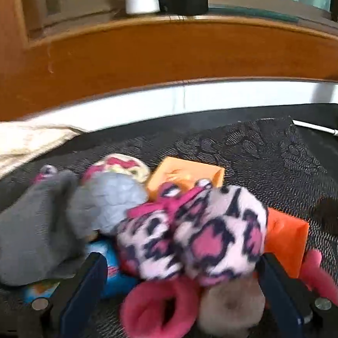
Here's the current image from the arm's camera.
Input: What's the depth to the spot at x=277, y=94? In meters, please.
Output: 0.418m.
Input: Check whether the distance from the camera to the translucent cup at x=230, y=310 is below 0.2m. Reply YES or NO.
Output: YES.
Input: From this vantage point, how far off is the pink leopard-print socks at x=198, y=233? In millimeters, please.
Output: 108mm.
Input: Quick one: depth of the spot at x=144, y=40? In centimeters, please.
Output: 30.4cm.
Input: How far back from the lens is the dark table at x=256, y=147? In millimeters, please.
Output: 301mm.
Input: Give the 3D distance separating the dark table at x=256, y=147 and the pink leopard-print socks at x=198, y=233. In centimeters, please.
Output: 22.7cm.
